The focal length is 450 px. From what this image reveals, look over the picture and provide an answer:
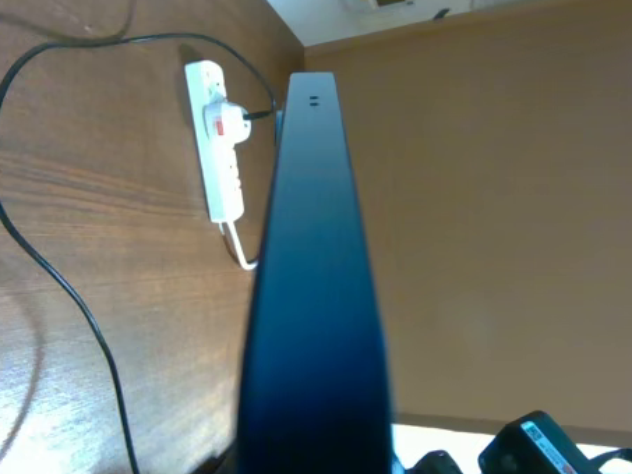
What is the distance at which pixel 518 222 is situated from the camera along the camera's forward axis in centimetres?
85.6

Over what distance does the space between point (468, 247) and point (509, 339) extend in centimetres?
19.1

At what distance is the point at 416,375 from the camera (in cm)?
92.4

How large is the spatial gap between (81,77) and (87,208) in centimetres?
11.9

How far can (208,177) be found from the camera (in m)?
0.592

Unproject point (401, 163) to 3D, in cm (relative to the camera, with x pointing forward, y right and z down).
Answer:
(94.1, 17.6, -15.2)

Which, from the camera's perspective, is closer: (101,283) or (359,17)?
(101,283)

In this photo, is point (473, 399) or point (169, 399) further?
point (473, 399)

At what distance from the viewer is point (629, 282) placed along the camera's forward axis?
2.598 feet

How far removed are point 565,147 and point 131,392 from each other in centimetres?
81.3

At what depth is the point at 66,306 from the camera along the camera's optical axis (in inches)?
14.84

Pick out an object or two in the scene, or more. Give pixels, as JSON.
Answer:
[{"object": "phone", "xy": [316, 269]}]

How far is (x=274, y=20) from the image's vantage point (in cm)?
86.0

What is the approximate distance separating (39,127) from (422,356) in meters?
0.782

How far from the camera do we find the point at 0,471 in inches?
12.40

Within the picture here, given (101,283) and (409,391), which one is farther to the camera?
(409,391)

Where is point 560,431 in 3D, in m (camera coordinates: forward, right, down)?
(0.216, 0.118, 0.094)

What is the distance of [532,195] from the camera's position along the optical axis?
0.849 m
